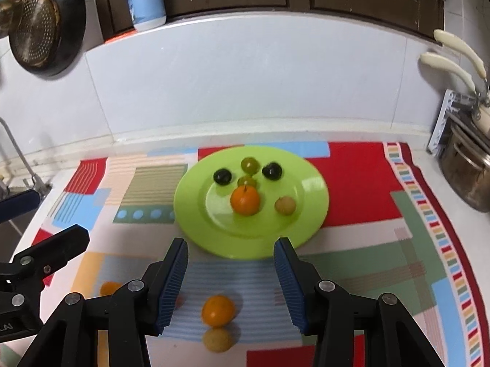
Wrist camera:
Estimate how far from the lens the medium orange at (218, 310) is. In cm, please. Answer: 18.5 centimetres
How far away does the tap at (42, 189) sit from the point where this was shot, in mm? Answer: 395 millimetres
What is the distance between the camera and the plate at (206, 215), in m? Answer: 0.299 metres
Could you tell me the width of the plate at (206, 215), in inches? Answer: 8.4 inches
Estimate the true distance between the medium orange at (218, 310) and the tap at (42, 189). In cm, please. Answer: 49.8 centimetres
